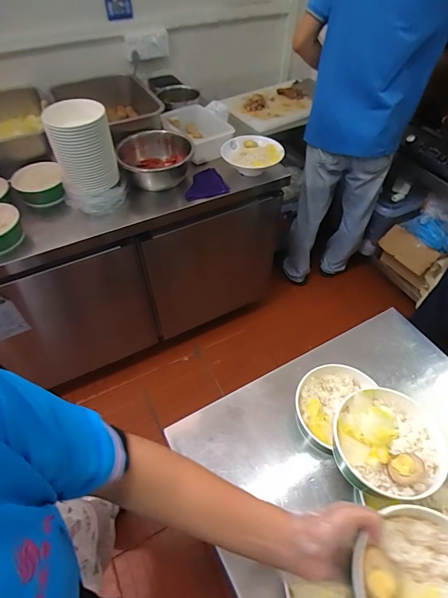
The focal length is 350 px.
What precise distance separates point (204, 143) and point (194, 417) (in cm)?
87.6

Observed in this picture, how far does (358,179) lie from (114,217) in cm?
94.4

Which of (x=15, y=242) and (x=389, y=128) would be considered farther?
(x=389, y=128)

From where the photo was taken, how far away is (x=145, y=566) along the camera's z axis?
1.15 metres

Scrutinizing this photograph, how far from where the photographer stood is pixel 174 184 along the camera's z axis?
112.3cm

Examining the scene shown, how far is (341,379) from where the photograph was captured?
0.67 meters

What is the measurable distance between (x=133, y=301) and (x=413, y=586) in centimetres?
99.7

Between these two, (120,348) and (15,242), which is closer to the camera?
(15,242)

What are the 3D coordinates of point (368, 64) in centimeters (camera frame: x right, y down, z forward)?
(44.9, -72.5, 107.7)

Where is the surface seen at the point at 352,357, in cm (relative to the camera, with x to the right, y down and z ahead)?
(27.4, 12.4, 74.0)

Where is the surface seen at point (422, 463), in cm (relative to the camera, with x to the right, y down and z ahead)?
(29.3, 24.2, 51.2)

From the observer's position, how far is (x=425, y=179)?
1.51 m

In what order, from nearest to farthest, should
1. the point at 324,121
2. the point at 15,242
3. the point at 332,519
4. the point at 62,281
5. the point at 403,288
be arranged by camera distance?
the point at 332,519 < the point at 15,242 < the point at 62,281 < the point at 324,121 < the point at 403,288

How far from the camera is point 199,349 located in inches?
65.12

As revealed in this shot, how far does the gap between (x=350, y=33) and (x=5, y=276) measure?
1.22 metres

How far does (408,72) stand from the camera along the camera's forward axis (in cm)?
104.2

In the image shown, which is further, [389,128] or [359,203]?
[359,203]

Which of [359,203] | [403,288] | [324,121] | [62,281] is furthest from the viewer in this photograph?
[403,288]

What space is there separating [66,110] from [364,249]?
1457mm

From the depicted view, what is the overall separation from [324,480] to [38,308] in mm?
967

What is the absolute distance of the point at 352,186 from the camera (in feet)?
4.60

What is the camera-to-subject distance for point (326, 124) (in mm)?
1240

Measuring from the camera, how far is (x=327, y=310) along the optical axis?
172.6 cm
